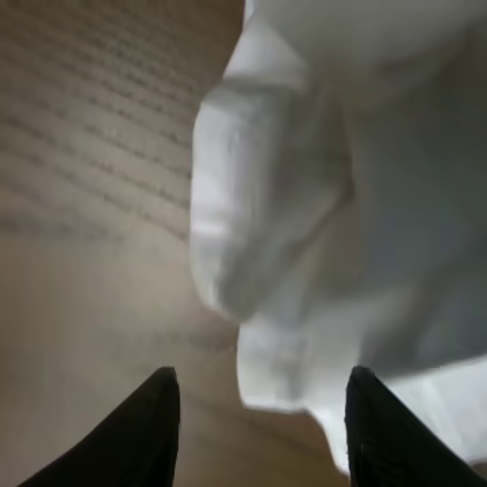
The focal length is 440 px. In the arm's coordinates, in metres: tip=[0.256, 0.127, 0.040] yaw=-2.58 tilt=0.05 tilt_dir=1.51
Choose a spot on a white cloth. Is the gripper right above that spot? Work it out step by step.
White cloth: at (445, 195)
Spot straight below the gripper: (267, 279)
Offset right in the picture: about 0.049 m
Offset up in the picture: about 0.032 m
Picture right, in the arm's axes = (cos(yaw), sin(yaw)) = (cos(-2.58), sin(-2.58)) = (-0.846, -0.533)
Picture up, in the arm's axes = (-sin(yaw), cos(yaw)) = (0.533, -0.846)
Move = offset right * picture right + offset up * picture up = 0.049 * (-0.846, -0.533) + 0.032 * (0.533, -0.846) = (-0.024, -0.053) m
New position = tip + move = (0.256, 0.127) + (-0.024, -0.053) = (0.232, 0.074) m
Distance to move = sqrt((-0.024)^2 + (-0.053)^2) = 0.058 m
Lined up (within 0.02 m)? 0.058 >= 0.02, so no
